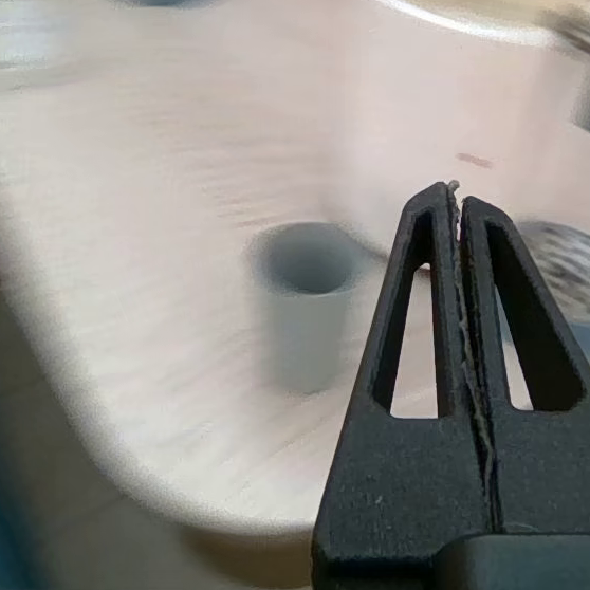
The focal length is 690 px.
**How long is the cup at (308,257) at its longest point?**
13.1cm

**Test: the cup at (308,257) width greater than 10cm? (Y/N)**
N

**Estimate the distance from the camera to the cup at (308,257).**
49.6cm

